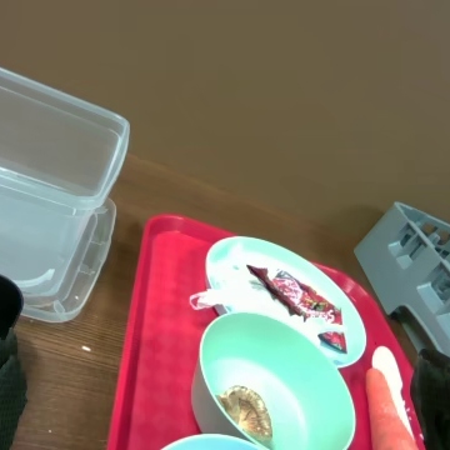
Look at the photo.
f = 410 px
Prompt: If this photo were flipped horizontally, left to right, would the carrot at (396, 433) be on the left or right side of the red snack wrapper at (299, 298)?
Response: Left.

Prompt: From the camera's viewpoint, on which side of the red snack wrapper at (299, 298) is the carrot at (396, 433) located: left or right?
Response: Right.

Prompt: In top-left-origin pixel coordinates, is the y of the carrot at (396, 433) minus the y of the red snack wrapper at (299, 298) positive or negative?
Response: Positive.

